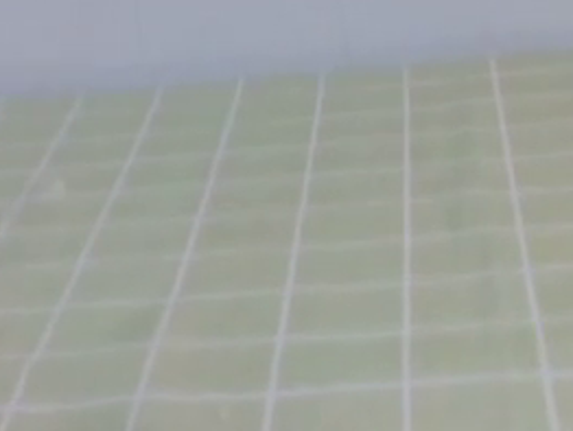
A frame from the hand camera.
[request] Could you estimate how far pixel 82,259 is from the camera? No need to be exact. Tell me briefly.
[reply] The camera sees pixel 82,259 at a depth of 24 in.
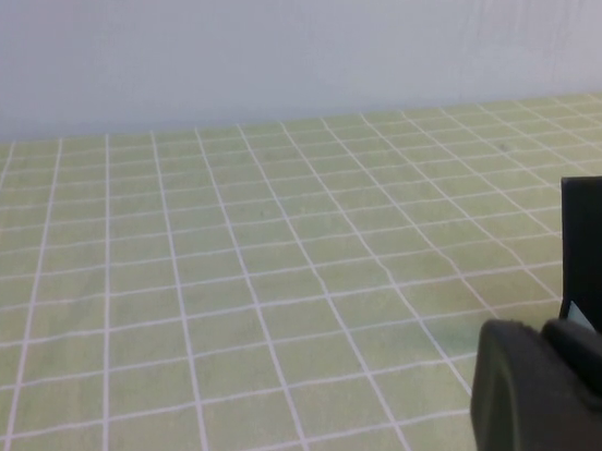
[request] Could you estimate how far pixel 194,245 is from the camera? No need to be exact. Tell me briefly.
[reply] The camera sees pixel 194,245 at a depth of 23 in.
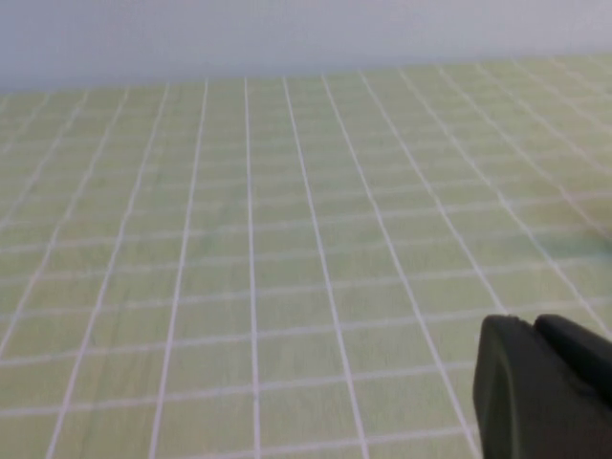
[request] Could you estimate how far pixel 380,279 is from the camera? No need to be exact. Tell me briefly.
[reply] The camera sees pixel 380,279 at a depth of 16 in.
